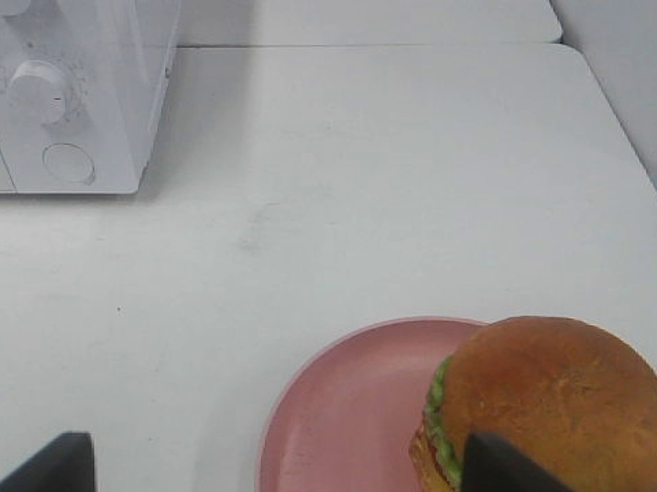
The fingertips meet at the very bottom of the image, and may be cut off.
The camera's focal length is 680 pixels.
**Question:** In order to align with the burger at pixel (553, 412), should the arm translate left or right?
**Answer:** right

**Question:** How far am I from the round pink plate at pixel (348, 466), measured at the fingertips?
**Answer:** about 26.8 cm

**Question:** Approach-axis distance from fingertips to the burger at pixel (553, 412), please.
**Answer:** about 14.8 cm

